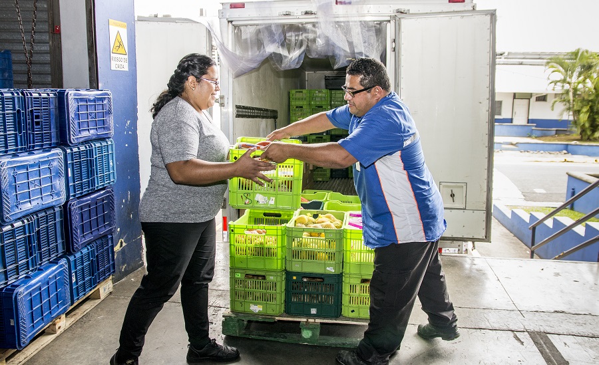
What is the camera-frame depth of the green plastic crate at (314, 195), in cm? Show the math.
Opposite edges: (302, 193), (332, 191)
Actual size parallel to the image plane ≈ 34.2 cm
Size in pixels = √((332 - 302)² + (193 - 191)²) = 30 px
Focal length ≈ 460 px
Depth = focal length × actual size / size in pixels = 460 × 34.2 / 30 = 524.4 cm
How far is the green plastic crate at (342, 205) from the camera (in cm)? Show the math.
Opposite edges: (324, 204), (361, 208)
Actual size parallel to the image plane ≈ 36.8 cm
Size in pixels = √((361 - 324)² + (208 - 204)²) = 37 px
Depth = focal length × actual size / size in pixels = 460 × 36.8 / 37 = 457.5 cm
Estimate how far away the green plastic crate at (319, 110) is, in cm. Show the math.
Opposite edges: (311, 110), (329, 105)
Actual size parallel to the image plane ≈ 37.6 cm
Size in pixels = √((329 - 311)² + (110 - 105)²) = 19 px
Depth = focal length × actual size / size in pixels = 460 × 37.6 / 19 = 910.3 cm
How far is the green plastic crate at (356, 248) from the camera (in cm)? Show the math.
Opposite edges: (358, 229), (358, 274)
Actual size parallel to the image plane ≈ 34.3 cm
Size in pixels = 274 - 229 = 45 px
Depth = focal length × actual size / size in pixels = 460 × 34.3 / 45 = 350.6 cm
